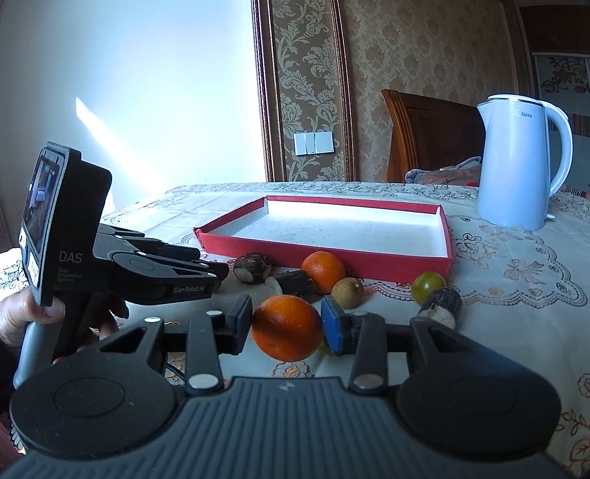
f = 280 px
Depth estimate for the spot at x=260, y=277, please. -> 11.8 inches
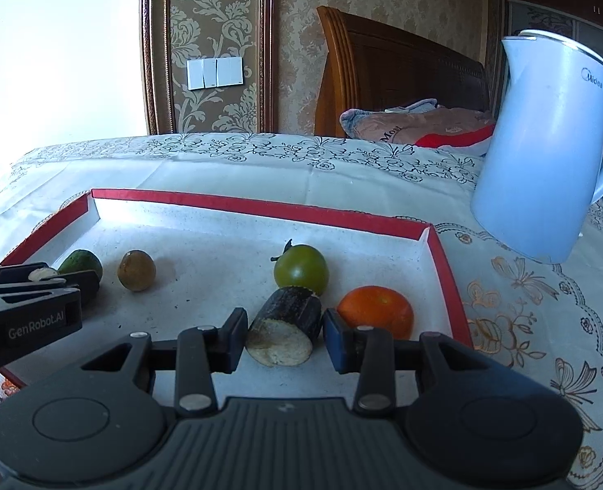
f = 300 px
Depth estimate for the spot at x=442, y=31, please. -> 54.9 inches
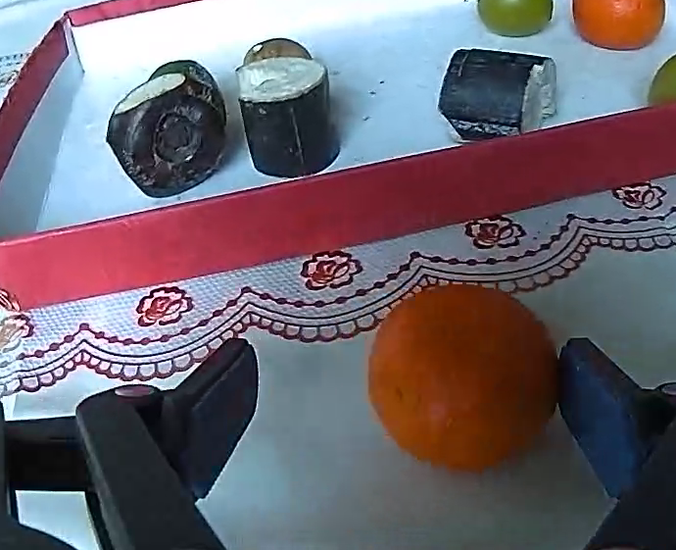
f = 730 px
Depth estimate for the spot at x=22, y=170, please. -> 10.4 inches
